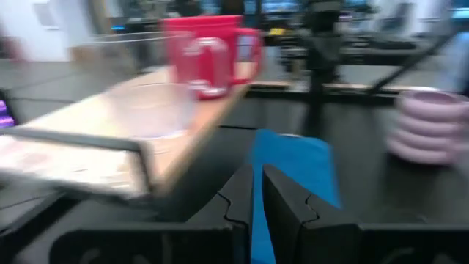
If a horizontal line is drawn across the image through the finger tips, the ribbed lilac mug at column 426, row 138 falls above it.
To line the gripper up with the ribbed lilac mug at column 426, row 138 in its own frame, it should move 0.29 m right and 0.08 m down.
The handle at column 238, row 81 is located 0.19 m from the end effector's fingertips.
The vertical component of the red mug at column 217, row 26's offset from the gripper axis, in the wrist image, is 0.08 m up.
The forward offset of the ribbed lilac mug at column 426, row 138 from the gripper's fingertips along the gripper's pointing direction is 0.25 m.
